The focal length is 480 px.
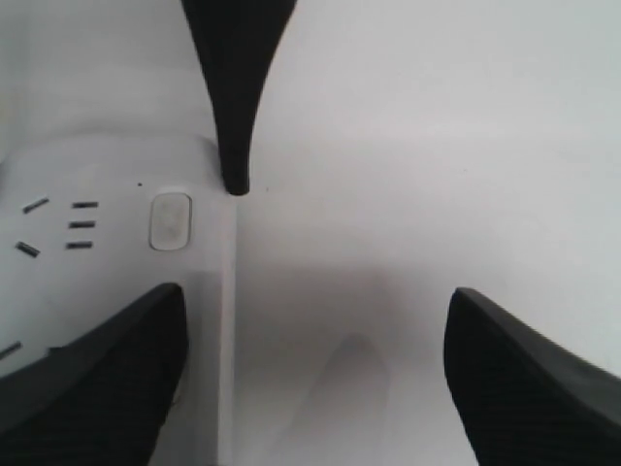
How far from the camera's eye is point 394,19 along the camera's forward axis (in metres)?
0.18

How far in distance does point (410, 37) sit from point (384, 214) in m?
0.07

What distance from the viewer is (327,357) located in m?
0.14

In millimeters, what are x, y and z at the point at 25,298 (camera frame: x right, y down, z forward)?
(-71, 22, 120)

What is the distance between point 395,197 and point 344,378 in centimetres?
5.9

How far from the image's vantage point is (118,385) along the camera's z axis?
0.09m

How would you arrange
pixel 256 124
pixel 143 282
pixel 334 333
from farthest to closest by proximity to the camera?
pixel 256 124, pixel 334 333, pixel 143 282

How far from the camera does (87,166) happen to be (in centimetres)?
13.5

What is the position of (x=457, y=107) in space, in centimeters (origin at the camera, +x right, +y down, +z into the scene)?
(5.2, -3.7, 17.0)

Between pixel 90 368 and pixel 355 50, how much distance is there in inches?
5.58

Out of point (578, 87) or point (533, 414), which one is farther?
point (578, 87)

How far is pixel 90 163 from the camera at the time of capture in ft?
0.45

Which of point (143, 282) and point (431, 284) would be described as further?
point (431, 284)

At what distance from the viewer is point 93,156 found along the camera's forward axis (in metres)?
0.14

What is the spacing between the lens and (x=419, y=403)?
13.6 cm

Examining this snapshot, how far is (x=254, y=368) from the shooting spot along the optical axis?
0.456 feet

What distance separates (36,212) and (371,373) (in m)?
0.10

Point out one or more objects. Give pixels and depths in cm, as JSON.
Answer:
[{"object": "end switch", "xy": [170, 221], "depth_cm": 12.9}]
